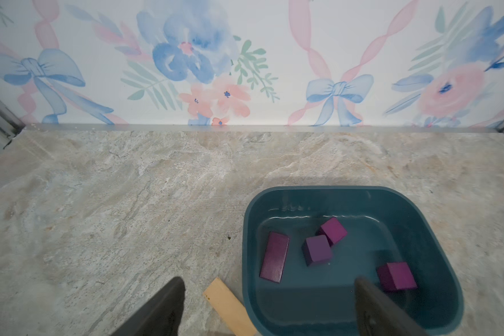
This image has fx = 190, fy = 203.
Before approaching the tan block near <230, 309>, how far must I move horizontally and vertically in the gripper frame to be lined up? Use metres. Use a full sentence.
The in-plane displacement from the gripper axis to the tan block near <230, 309> amounts to 0.047 m to the left and 0.146 m down.
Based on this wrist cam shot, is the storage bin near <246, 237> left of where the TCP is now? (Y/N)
Y
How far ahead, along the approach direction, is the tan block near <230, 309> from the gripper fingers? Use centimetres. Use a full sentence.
For the fingertips to be even with the tan block near <230, 309>, the arm must advance 7.2 cm.
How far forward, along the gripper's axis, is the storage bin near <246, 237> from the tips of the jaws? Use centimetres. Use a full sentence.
The axial distance from the jaws to the storage bin near <246, 237> is 10.5 cm.
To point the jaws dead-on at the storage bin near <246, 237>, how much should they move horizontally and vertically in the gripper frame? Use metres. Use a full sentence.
The sideways and vertical offset from the gripper's axis to the storage bin near <246, 237> is 0.028 m to the left and 0.074 m down.
